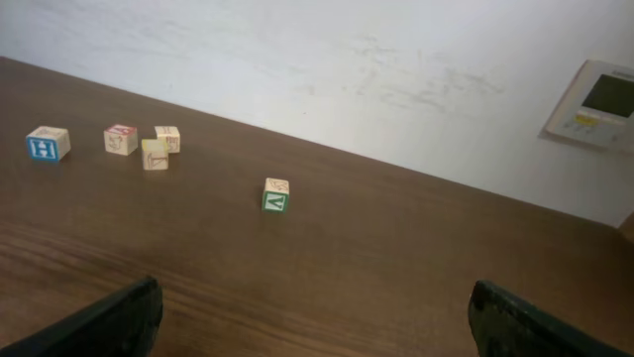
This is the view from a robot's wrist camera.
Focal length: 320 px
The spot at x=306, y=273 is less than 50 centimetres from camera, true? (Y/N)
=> Y
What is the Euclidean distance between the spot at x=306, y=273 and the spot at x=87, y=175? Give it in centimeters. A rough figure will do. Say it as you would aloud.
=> twenty-nine centimetres
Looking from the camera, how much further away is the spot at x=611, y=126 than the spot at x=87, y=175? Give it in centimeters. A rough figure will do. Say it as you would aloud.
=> fourteen centimetres
